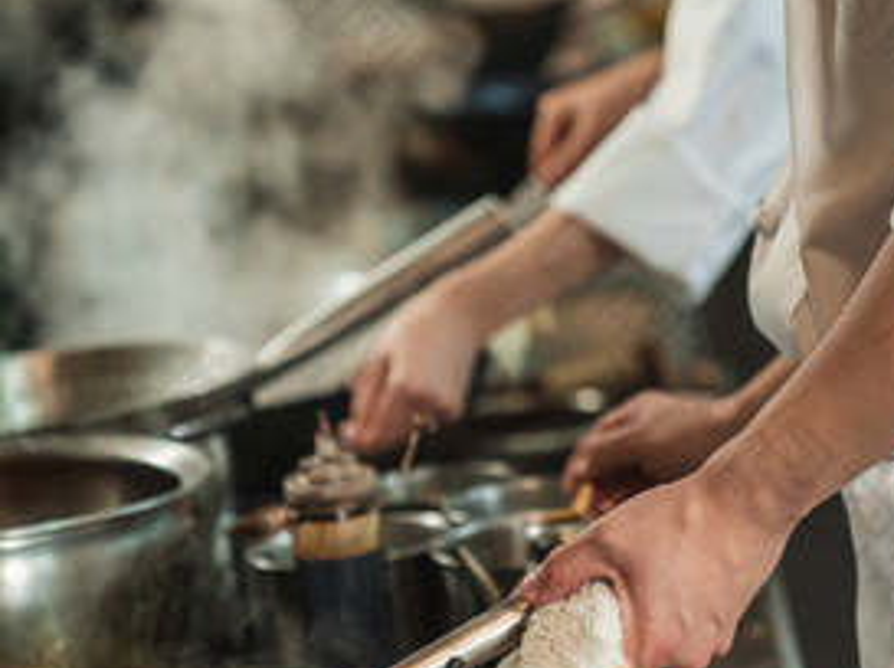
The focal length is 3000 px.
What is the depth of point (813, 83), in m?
1.728
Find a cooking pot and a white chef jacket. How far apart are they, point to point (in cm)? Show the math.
Cooking pot: pixel (414, 584), depth ≈ 199.6 cm
White chef jacket: pixel (712, 8), depth ≈ 254.2 cm
Offset in the image plane ≈ 47.9 cm
Depth offset = 254.2 - 199.6 = 54.6 cm
Distance = √(offset in the image plane² + depth offset²) = √(47.9² + 54.6²) = 72.6 cm
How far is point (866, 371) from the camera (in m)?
1.543
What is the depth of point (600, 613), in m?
1.520
